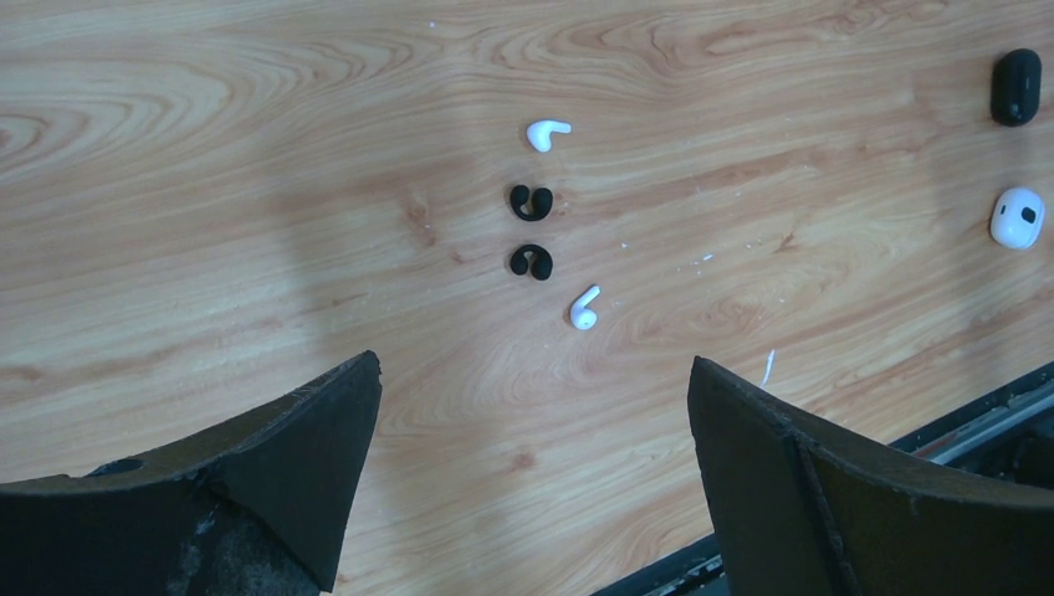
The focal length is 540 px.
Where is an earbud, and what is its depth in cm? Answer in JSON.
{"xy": [540, 267], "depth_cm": 34.3}
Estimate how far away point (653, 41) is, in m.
0.369
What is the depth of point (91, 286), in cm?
27.2
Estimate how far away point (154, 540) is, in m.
0.061
